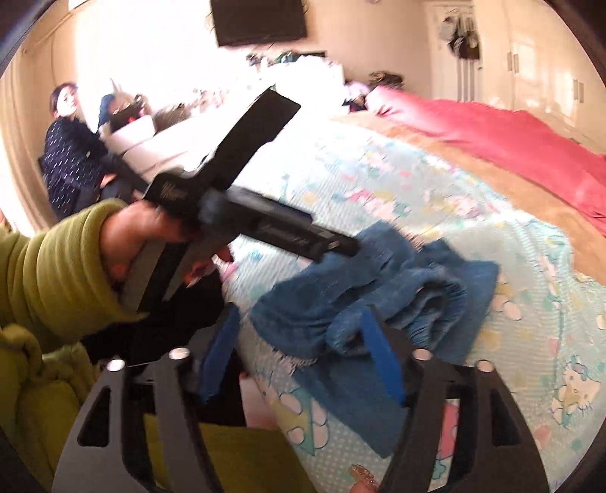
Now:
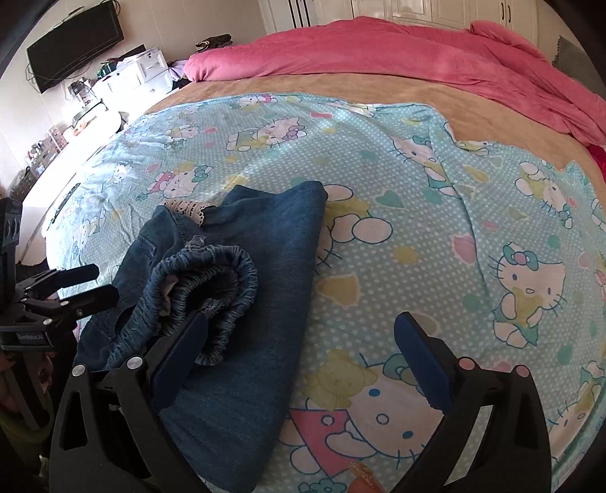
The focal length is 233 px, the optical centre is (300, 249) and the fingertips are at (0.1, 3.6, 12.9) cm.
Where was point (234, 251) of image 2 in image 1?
[461, 287]
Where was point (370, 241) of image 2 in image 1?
[509, 317]
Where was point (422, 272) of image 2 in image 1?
[528, 349]
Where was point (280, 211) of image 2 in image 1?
[472, 273]
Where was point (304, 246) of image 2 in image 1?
[486, 302]
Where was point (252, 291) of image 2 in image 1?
[460, 316]
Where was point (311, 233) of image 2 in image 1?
[490, 296]
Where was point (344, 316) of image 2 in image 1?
[487, 355]
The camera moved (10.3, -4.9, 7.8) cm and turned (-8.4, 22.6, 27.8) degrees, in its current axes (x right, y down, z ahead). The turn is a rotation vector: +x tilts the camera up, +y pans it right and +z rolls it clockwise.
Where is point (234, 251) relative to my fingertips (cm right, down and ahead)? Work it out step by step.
In image 1: (461, 287)
Lens distortion: too large to triangulate
Estimated depth ~ 13.6 cm
Right of the camera = (x - centre x) * depth / focal length = (234 - 300) * 13.6 / 233 = -3.9 cm
Down from the camera = (y - centre y) * depth / focal length = (251 - 249) * 13.6 / 233 = 0.1 cm
Offset = (right, down, depth) - fingertips = (-3.9, 0.1, 13.6) - (0.1, 3.6, 12.9) = (-4.0, -3.5, 0.7) cm
Would the fingertips close on that exact spot? no
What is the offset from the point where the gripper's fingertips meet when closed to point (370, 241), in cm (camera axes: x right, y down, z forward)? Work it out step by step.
In image 1: (509, 317)
Lens distortion: too large to triangulate
Estimated depth ~ 18.3 cm
Right of the camera ~ 5.7 cm
Down from the camera ~ -0.6 cm
Offset = (right, down, depth) - fingertips = (5.7, -0.6, 18.3) - (0.1, 3.6, 12.9) = (5.6, -4.2, 5.4) cm
Would the fingertips close on that exact spot? no
